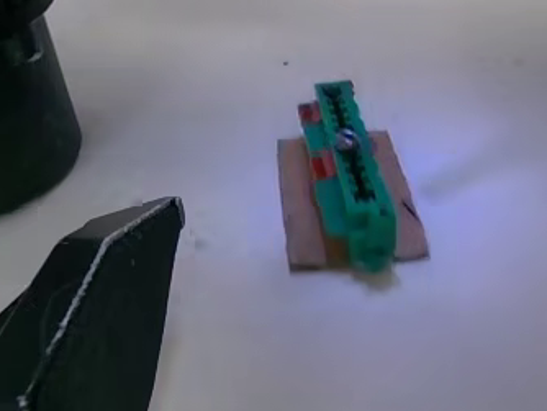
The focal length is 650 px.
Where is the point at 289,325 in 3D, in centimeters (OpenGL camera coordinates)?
(0.3, -2.1, -11.9)

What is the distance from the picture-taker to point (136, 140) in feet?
0.53

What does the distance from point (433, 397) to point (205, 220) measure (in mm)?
60

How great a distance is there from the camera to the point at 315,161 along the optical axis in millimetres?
135

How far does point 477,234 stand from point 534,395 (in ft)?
0.12

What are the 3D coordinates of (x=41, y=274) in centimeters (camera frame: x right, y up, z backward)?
(-2.5, -0.7, -7.4)

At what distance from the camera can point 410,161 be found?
0.15 meters

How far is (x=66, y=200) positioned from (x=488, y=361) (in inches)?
3.70

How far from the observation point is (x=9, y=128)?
13.4cm

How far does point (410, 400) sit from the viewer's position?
0.348 feet

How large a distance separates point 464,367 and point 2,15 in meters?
0.10

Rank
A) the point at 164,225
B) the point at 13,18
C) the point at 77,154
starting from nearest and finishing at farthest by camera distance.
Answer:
the point at 164,225 → the point at 13,18 → the point at 77,154

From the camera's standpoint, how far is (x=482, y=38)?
18.8 centimetres

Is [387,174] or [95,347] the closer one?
[95,347]

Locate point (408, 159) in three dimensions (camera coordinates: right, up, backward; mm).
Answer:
(32, 11, -149)

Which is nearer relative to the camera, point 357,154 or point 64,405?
point 64,405

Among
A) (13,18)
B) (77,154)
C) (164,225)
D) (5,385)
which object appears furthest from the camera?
(77,154)

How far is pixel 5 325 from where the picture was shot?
0.225ft

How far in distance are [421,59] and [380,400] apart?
107mm

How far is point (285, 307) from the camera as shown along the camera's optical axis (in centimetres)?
12.1

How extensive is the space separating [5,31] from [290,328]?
74 mm

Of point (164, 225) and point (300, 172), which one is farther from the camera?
point (300, 172)

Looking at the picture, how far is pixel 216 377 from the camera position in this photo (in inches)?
4.40
